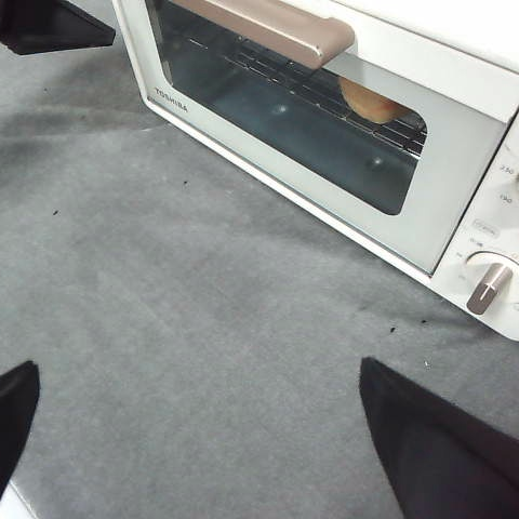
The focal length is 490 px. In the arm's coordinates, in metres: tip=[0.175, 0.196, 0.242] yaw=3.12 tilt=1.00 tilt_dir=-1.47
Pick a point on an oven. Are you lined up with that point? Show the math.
Oven: pixel (482, 77)
Spot straight below the gripper: (264, 512)
Offset right in the image ≈ 0.115 m
Offset up in the image ≈ 0.134 m
Image right, in the arm's axes = (cos(yaw), sin(yaw)) = (cos(3.12), sin(3.12)) = (-1.000, 0.022)
Image up, in the arm's axes = (-sin(yaw), cos(yaw)) = (-0.022, -1.000)
Move = offset right · image right + offset up · image up = 0.115 · (-1.000, 0.022) + 0.134 · (-0.022, -1.000) = (-0.118, -0.131) m
Goal = tip + move = (0.175, 0.196) + (-0.118, -0.131) = (0.057, 0.065) m
Distance to move = √((-0.118)² + (-0.131)²) = 0.176 m
Lined up (within 0.02 m)? 0.176 ≥ 0.02, so no
